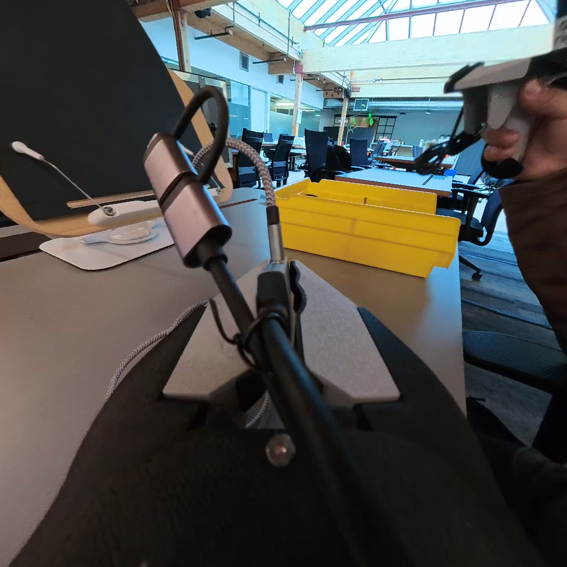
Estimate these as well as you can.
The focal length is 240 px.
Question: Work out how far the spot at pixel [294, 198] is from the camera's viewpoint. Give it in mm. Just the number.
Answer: 390

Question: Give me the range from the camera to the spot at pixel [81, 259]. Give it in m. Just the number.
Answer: 0.359

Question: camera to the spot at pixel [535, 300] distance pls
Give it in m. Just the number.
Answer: 1.846

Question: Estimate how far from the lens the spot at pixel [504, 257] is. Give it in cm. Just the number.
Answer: 259.5

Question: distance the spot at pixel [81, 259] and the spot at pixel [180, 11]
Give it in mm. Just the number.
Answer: 6776

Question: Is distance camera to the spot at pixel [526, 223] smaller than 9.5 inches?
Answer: No

